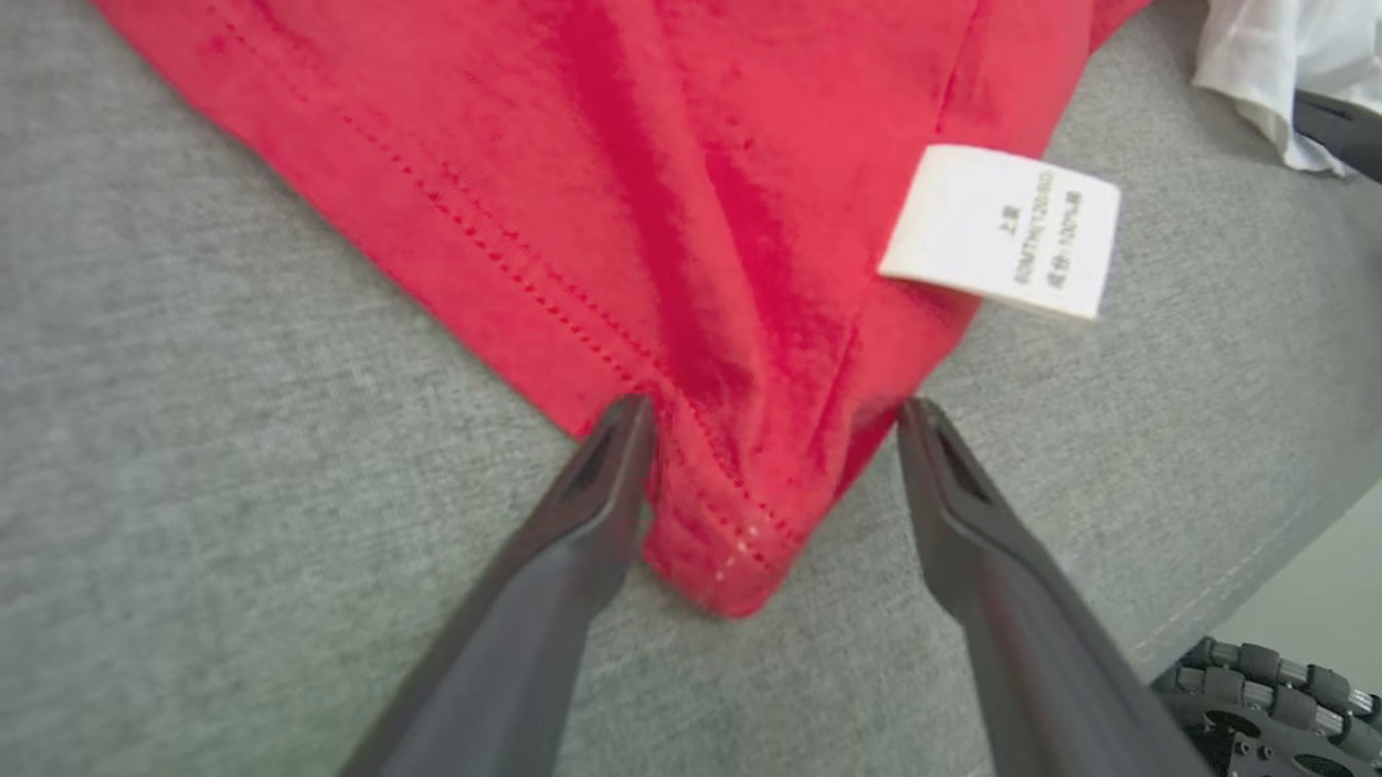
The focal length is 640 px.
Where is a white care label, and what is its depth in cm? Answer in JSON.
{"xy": [1004, 231], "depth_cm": 9.5}
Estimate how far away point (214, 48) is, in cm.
8.4
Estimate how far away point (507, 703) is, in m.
0.06
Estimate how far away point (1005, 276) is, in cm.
9.3
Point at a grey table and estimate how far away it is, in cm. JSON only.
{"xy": [148, 457], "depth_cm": 7.0}
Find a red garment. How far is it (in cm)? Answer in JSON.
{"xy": [649, 166], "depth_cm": 9.7}
